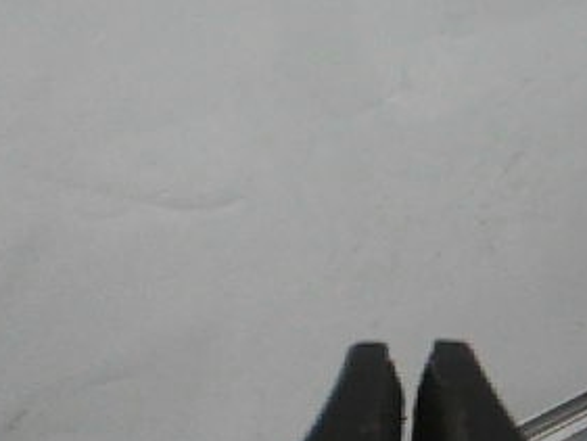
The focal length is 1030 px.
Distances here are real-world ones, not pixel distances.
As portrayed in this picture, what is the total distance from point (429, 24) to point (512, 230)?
68mm

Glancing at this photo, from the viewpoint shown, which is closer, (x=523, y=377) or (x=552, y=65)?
(x=552, y=65)

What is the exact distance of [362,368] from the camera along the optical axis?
0.343 ft

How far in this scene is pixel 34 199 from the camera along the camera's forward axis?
8.17 inches

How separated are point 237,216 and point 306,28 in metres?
0.044

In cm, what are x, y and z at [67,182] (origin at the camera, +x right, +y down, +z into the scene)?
(-4.4, -0.8, 20.8)

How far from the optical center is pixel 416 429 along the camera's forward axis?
97 mm

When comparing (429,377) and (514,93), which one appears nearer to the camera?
(429,377)

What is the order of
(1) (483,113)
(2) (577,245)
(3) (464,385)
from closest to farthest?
1. (3) (464,385)
2. (1) (483,113)
3. (2) (577,245)

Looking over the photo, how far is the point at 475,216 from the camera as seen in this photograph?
0.256 meters

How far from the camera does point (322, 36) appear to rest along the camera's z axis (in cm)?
21.4

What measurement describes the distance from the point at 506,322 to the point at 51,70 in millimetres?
145

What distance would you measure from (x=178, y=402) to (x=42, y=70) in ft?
0.291

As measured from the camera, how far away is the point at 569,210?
0.269 meters

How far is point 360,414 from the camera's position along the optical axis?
0.312ft

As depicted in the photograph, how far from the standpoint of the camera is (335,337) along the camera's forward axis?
25.7 cm

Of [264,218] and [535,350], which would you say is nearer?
[264,218]

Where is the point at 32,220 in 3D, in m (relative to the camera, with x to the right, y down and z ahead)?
(-0.050, 0.000, 0.210)

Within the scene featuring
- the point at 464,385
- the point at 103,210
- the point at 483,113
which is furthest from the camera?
the point at 483,113

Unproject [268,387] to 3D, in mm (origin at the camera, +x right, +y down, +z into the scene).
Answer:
(-6, 40, 256)

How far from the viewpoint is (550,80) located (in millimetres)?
244

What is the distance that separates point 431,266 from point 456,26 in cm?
6.4

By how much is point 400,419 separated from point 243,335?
15.0cm
